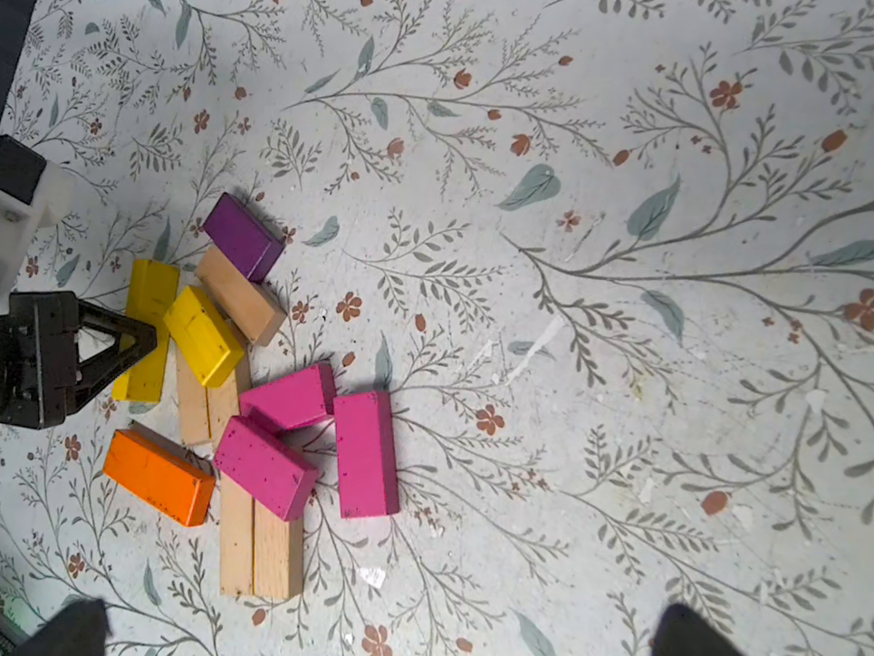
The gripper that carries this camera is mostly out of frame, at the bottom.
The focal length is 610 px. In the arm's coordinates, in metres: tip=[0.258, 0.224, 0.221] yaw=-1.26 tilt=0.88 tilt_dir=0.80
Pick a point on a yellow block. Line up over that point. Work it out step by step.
Yellow block: at (213, 349)
Spot straight below the gripper: (614, 540)
Offset right in the picture ≈ -0.219 m
Offset up in the picture ≈ 0.094 m
Picture right, in the arm's axes = (cos(yaw), sin(yaw)) = (cos(-1.26), sin(-1.26)) = (0.306, -0.952)
Picture up, in the arm's axes = (-sin(yaw), cos(yaw)) = (0.952, 0.306)
Move = offset right · picture right + offset up · picture up = -0.219 · (0.306, -0.952) + 0.094 · (0.952, 0.306) = (0.022, 0.237) m
Goal = tip + move = (0.258, 0.224) + (0.022, 0.237) = (0.280, 0.461) m
Length of the move = √(0.022² + 0.237²) = 0.238 m
Lined up to begin with (within 0.02 m)? 0.238 ≥ 0.02, so no
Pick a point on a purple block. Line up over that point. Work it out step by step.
Purple block: at (237, 231)
Spot straight below the gripper: (614, 540)
Offset right in the picture ≈ -0.217 m
Offset up in the picture ≈ 0.169 m
Picture right, in the arm's axes = (cos(yaw), sin(yaw)) = (cos(-1.26), sin(-1.26)) = (0.306, -0.952)
Picture up, in the arm's axes = (-sin(yaw), cos(yaw)) = (0.952, 0.306)
Move = offset right · picture right + offset up · picture up = -0.217 · (0.306, -0.952) + 0.169 · (0.952, 0.306) = (0.094, 0.258) m
Goal = tip + move = (0.258, 0.224) + (0.094, 0.258) = (0.352, 0.482) m
Length of the move = √(0.094² + 0.258²) = 0.275 m
Lined up to begin with (within 0.02 m)? 0.275 ≥ 0.02, so no
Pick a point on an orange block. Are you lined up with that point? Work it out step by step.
Orange block: at (152, 469)
Spot straight below the gripper: (614, 540)
Offset right in the picture ≈ -0.282 m
Offset up in the picture ≈ 0.029 m
Picture right, in the arm's axes = (cos(yaw), sin(yaw)) = (cos(-1.26), sin(-1.26)) = (0.306, -0.952)
Picture up, in the arm's axes = (-sin(yaw), cos(yaw)) = (0.952, 0.306)
Move = offset right · picture right + offset up · picture up = -0.282 · (0.306, -0.952) + 0.029 · (0.952, 0.306) = (-0.059, 0.277) m
Goal = tip + move = (0.258, 0.224) + (-0.059, 0.277) = (0.199, 0.501) m
Length of the move = √((-0.059)² + 0.277²) = 0.283 m
Lined up (within 0.02 m)? 0.283 ≥ 0.02, so no
